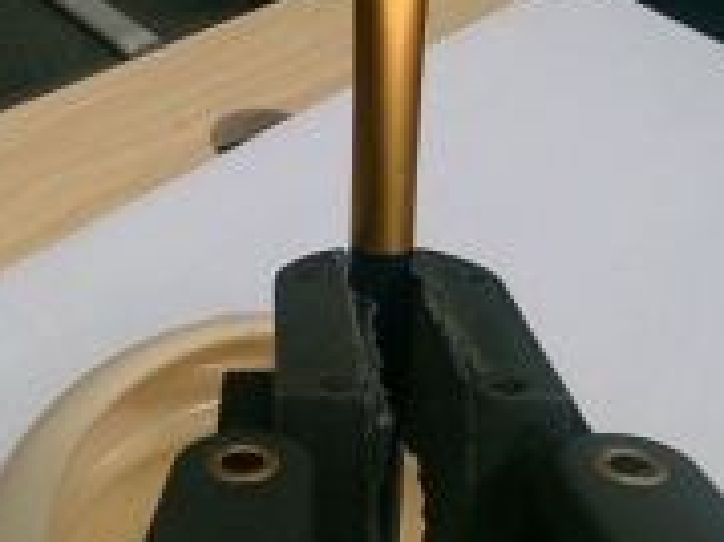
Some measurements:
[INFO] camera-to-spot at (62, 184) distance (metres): 0.353
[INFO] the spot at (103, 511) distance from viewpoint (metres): 0.166
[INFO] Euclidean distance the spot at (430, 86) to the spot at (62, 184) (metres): 0.175
